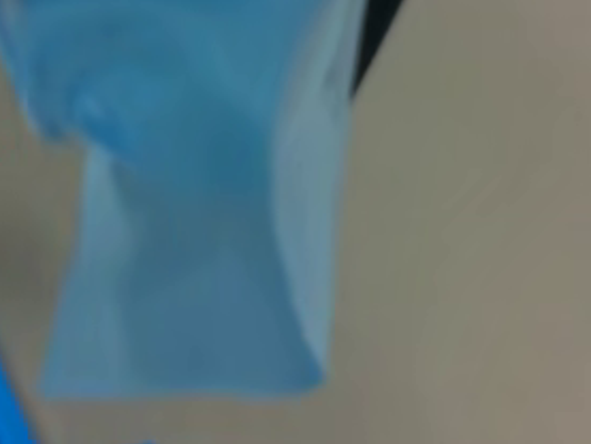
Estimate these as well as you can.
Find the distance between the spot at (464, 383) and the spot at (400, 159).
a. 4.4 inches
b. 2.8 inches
b
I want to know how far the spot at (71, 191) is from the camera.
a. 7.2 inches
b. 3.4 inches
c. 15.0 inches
c
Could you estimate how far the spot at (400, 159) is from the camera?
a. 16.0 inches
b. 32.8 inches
a
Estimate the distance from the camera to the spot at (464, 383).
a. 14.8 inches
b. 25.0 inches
a
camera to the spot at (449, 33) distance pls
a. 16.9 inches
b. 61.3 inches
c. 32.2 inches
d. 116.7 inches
a
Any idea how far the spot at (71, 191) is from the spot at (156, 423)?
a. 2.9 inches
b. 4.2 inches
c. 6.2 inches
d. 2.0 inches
a
